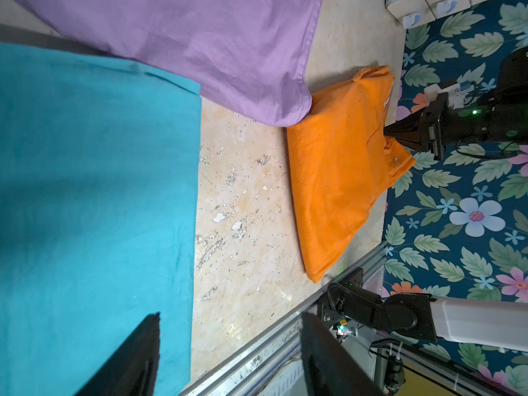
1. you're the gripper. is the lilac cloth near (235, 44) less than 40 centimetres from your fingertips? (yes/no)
Yes.
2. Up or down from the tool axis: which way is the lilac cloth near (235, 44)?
Up.
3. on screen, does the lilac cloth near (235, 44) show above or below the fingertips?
Above.
